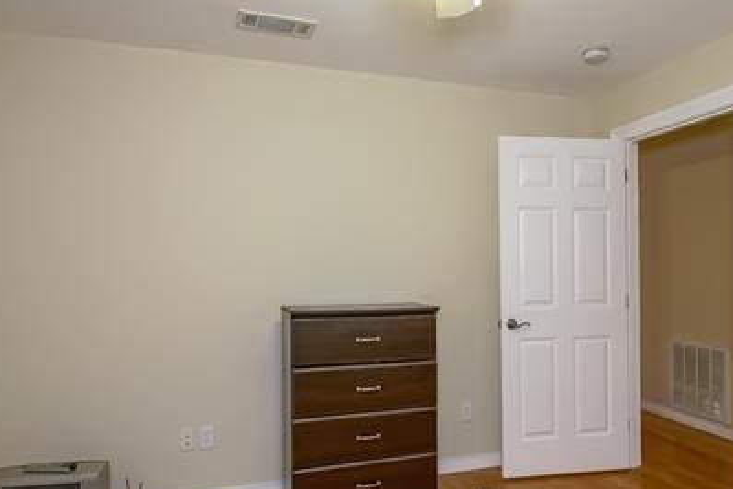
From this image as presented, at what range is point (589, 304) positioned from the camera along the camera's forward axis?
3402 millimetres

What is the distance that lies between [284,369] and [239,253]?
68 centimetres

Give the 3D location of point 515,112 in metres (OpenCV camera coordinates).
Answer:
(0.99, -0.87, 3.74)

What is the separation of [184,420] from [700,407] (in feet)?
11.9

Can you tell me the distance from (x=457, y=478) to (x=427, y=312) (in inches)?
46.3

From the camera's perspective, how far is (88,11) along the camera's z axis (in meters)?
2.74

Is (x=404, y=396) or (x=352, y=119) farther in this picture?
(x=352, y=119)

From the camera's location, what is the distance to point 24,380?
2991 millimetres

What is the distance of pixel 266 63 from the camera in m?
3.33

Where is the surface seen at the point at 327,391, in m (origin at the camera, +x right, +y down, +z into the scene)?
(-0.18, 0.71, 2.80)

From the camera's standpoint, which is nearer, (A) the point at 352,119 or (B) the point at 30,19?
(B) the point at 30,19

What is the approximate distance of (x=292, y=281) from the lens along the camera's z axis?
3333 mm

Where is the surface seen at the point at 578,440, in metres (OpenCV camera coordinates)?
(1.28, 1.19, 3.35)

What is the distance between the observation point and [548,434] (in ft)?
10.9

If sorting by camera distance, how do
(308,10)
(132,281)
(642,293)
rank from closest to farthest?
(308,10)
(132,281)
(642,293)

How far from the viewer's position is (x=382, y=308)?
9.66 feet

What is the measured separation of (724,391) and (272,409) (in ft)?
10.4

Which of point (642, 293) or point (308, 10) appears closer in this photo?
point (308, 10)

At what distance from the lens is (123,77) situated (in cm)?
314

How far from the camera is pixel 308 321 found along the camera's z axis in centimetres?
281

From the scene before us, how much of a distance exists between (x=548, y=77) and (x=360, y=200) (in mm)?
1382

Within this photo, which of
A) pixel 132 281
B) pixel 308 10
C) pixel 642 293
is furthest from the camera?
pixel 642 293

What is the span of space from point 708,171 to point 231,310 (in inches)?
142
